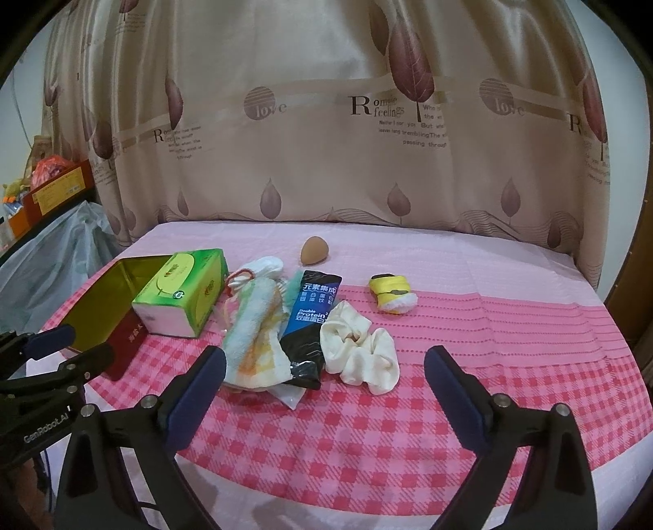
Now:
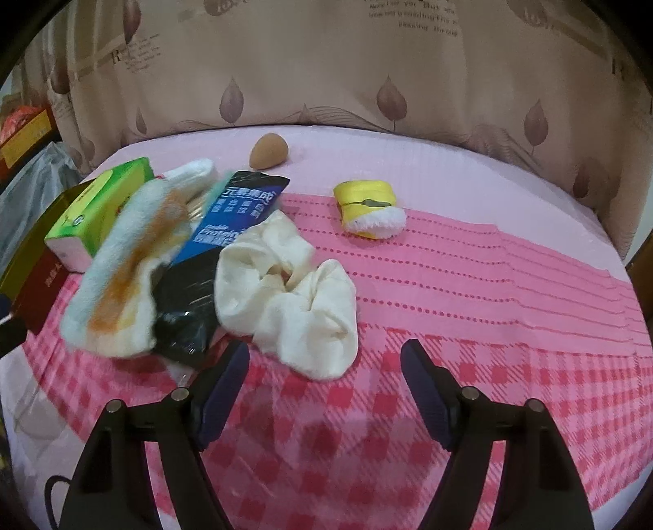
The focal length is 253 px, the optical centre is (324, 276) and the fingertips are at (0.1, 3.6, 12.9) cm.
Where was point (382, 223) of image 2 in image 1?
[403, 304]
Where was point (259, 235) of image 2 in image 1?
[339, 316]
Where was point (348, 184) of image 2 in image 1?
[379, 279]
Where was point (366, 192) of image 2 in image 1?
[392, 285]
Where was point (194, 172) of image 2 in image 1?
[269, 268]
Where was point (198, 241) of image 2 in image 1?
[300, 320]
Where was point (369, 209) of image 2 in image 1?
[395, 296]
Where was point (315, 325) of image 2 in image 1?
[377, 362]
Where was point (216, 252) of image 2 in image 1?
[317, 326]
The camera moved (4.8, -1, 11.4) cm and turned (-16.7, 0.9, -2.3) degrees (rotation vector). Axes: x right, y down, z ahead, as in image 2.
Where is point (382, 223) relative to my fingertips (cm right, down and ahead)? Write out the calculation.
Match in image 1: (403, 304)
Lens distortion: too large to triangulate
Depth by eye ≈ 17.6 cm
Right of the camera = (x - centre x) × depth / focal length = (382 - 324) × 17.6 / 253 = 4.0 cm
Down from the camera = (y - centre y) × depth / focal length = (223 - 276) × 17.6 / 253 = -3.7 cm
Offset = (right, down, depth) - fingertips = (4.0, -3.7, 17.6) - (0.1, 3.6, 12.9) = (3.9, -7.3, 4.7) cm
Between the fingers? no
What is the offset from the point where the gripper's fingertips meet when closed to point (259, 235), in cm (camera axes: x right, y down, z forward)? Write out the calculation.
Match in image 1: (339, 316)
Lens distortion: small
With the camera's turn undone = (339, 316) rotated by (16.7, -0.9, 2.3) degrees = (335, 242)
Shift in x = 335 - 259 = 76 px
Pixels from centre = 335 - 324 = 11 px
Depth = (focal length × move right - pixels from centre × move ahead) / shift = (253 × 4.8 - 11 × 11.4) / 76 = (1214.4 - 125.4) / 76 = 1089 / 76 = 14.3 cm
Right of the camera ≈ -3.8 cm
Down from the camera ≈ -2.4 cm
Offset = (right, down, depth) - fingertips = (-3.8, -2.4, 14.3) - (0.1, 3.6, 12.9) = (-3.9, -6.0, 1.4) cm
Between the fingers? no
